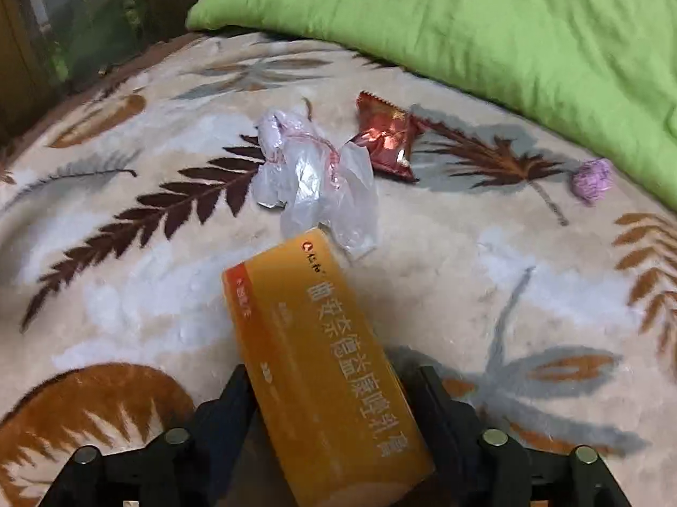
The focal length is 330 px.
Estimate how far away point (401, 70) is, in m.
0.288
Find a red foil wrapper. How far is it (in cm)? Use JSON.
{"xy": [390, 137], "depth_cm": 17.4}
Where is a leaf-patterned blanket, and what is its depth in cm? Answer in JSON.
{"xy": [125, 292], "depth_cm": 14.9}
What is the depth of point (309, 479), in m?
0.086
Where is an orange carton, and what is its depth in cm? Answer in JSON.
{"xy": [323, 372], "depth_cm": 10.3}
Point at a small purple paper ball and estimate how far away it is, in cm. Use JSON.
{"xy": [592, 180], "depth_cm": 16.2}
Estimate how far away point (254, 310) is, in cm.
11.8
